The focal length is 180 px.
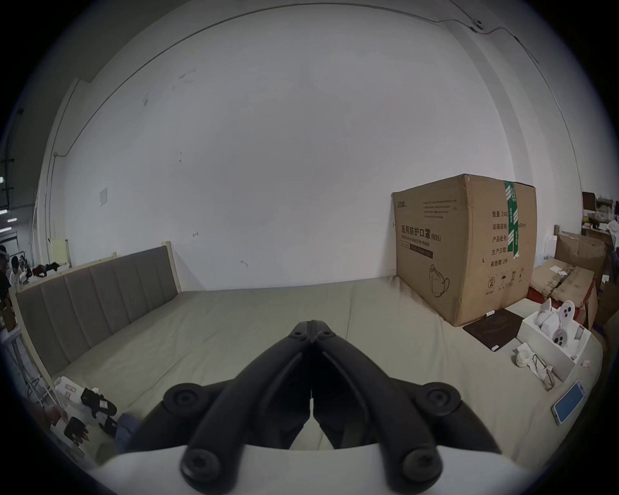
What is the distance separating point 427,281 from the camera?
0.672 meters

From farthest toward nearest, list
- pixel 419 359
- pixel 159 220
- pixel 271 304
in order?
pixel 159 220 → pixel 271 304 → pixel 419 359

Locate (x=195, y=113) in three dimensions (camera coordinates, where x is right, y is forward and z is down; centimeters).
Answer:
(-83.1, 92.7, -98.1)

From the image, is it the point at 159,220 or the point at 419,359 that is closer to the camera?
the point at 419,359

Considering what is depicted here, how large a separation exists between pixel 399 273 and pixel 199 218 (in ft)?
4.295

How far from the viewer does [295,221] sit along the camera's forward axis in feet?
3.416

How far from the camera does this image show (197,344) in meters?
0.523

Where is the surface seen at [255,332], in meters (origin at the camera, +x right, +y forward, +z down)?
(-0.200, 0.619, 0.316)

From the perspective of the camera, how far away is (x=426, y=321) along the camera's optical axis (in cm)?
53.6

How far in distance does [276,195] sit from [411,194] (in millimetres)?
724

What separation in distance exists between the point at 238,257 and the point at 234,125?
863 mm

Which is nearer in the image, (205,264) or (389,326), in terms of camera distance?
(389,326)

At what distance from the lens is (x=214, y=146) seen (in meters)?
0.975

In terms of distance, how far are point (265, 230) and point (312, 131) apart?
2.171ft

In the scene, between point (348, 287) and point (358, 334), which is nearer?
point (358, 334)

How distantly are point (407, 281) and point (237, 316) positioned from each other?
2.870 feet

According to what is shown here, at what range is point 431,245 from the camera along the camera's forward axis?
638 millimetres

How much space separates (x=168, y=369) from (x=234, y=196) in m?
0.953

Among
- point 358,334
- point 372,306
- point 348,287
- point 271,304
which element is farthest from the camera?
point 348,287

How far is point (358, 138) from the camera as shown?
939mm

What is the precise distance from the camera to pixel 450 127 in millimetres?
853

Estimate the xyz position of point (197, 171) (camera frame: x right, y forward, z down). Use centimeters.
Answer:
(-74.4, 100.5, -50.9)

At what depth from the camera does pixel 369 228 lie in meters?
1.030
